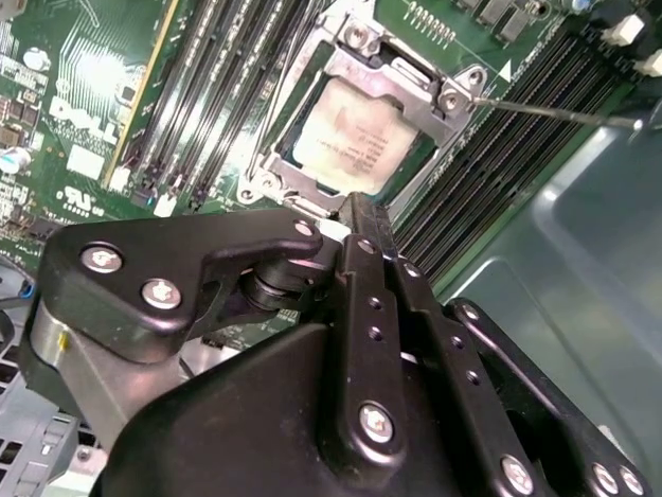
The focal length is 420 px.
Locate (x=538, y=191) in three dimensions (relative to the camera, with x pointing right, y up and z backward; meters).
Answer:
(0.100, 0.027, -0.201)

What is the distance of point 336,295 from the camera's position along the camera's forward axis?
0.338 ft

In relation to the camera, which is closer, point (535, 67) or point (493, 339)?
point (493, 339)

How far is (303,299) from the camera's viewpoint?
0.118m

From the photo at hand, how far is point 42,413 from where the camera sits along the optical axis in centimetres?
22.2

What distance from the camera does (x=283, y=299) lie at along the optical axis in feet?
0.379

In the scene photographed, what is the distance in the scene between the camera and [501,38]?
0.161 meters

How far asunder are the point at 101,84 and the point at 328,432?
16.0 cm

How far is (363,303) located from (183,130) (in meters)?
0.118

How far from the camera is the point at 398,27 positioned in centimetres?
15.7

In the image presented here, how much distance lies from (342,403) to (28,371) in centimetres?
6.3

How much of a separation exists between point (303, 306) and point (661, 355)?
11.3cm

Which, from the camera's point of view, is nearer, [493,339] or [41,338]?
[41,338]

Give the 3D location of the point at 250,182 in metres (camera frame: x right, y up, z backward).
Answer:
(-0.035, 0.029, -0.185)

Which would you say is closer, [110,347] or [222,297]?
[110,347]

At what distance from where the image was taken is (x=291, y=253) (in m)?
0.112

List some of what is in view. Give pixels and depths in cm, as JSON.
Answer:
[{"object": "motherboard", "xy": [88, 113], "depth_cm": 16.7}, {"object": "cpu", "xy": [351, 144], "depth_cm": 17.3}, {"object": "case wall", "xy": [564, 262], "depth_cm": 17.5}]

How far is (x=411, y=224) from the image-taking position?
204mm
